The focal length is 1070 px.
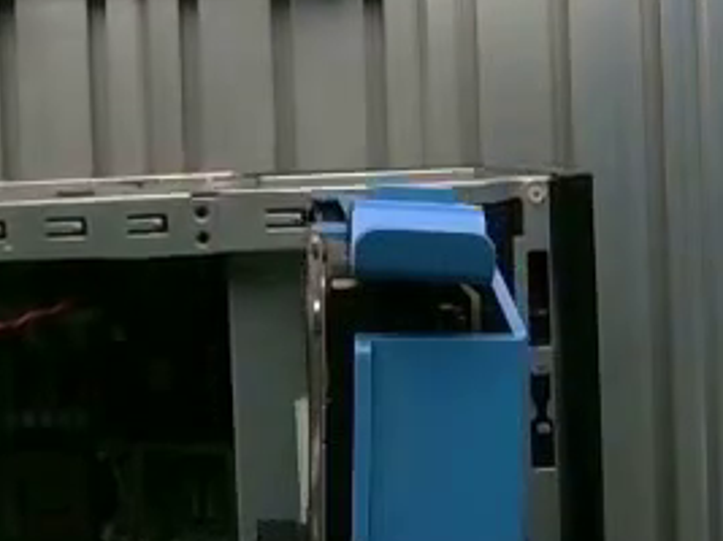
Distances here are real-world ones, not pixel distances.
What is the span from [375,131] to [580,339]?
0.186 m

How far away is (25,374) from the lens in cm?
44.6

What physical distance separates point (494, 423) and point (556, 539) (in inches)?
7.89

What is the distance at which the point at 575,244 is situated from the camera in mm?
296

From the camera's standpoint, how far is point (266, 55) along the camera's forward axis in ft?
1.490

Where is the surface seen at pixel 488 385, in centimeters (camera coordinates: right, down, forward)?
(1.4, 1.2, 11.9)

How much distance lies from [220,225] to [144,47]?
0.192 m

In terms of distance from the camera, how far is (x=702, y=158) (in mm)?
465

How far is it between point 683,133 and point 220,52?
20.3cm

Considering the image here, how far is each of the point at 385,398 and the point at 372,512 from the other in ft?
0.041

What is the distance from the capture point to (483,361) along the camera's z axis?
0.119 meters

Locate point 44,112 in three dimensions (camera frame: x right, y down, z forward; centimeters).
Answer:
(-13.7, -6.8, 45.4)

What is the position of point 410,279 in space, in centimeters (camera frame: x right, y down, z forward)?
(0.5, 0.1, 12.3)

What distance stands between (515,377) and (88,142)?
369 mm

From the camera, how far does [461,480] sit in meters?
0.120

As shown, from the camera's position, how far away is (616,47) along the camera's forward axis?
45.9cm

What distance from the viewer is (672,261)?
46.9cm

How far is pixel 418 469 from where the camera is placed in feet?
0.392
